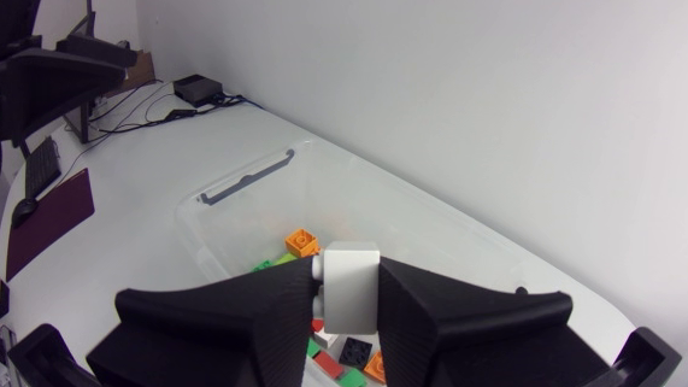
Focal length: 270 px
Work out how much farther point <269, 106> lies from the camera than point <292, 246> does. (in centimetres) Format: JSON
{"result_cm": 43.6}
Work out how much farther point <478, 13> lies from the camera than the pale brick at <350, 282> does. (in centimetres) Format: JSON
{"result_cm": 22.9}
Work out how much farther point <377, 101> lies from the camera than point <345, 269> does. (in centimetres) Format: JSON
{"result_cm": 44.5}
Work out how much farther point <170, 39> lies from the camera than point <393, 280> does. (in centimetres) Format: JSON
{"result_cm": 104.3}
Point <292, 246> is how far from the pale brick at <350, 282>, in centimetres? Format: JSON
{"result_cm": 26.9}
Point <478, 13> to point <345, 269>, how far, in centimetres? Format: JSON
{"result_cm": 43.5}
